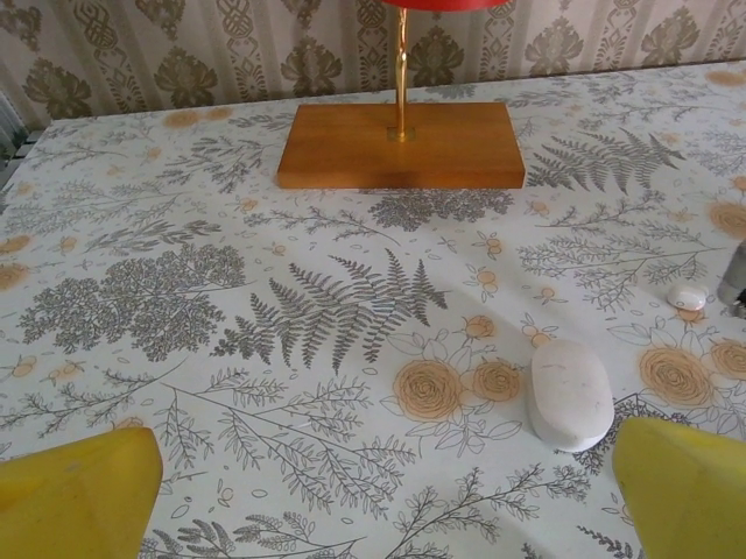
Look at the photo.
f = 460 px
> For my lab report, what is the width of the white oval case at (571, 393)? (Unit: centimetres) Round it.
4 cm or so.
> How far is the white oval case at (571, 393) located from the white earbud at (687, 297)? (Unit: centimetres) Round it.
Somewhere around 13 cm.
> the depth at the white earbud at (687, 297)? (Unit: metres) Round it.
It's 0.29 m away.
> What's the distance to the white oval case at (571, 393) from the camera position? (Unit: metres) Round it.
0.23 m, roughly.
